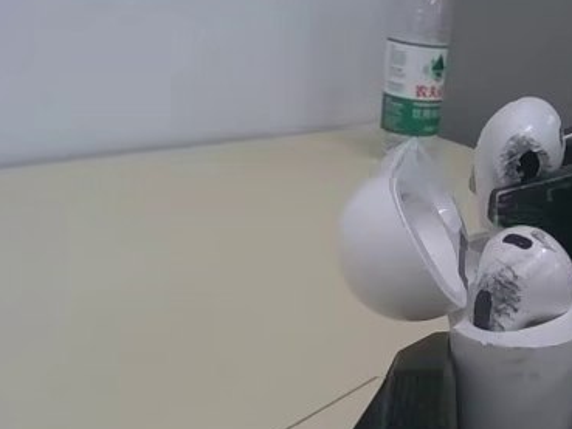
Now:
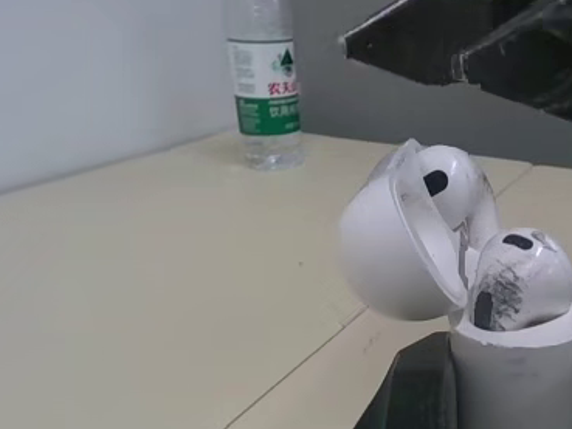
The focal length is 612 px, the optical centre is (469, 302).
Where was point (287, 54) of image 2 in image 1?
[440, 61]
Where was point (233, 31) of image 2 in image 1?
[394, 31]
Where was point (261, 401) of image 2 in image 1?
[361, 393]
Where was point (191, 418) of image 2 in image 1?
[294, 395]
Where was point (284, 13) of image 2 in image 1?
[445, 21]
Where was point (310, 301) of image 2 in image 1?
hidden
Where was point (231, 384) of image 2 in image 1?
[336, 370]
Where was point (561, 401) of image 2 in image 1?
on the gripper
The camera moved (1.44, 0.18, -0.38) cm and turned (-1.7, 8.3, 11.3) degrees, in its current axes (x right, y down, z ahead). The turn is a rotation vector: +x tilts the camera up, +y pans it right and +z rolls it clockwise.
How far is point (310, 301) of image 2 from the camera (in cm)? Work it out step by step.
Match in image 1: hidden, so can't triangulate
Estimated depth ≈ 38.2 cm
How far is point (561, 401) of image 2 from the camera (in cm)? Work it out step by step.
Match in image 1: it moves with the camera, so can't triangulate
Estimated depth ≈ 8.3 cm
